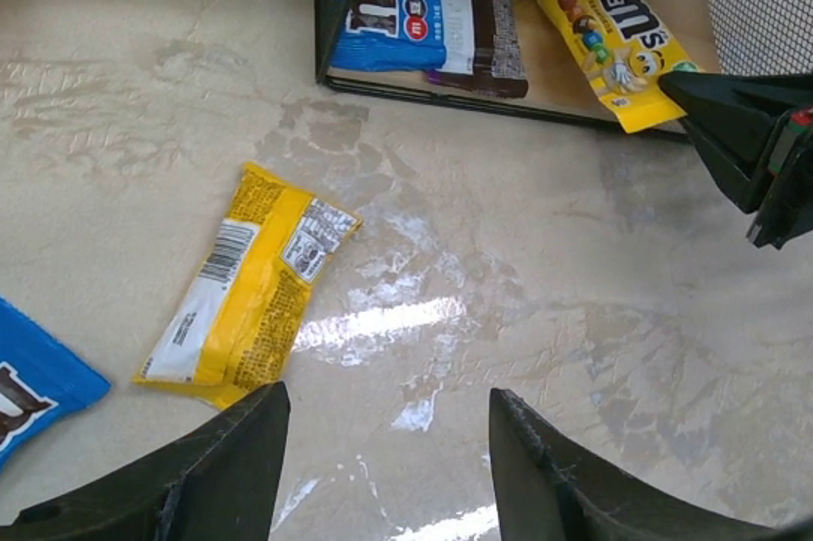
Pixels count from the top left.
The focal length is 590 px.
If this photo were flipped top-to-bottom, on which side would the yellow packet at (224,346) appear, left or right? Left.
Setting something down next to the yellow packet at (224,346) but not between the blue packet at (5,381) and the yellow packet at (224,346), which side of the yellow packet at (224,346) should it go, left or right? Right.
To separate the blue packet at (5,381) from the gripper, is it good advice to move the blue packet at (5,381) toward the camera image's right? No.
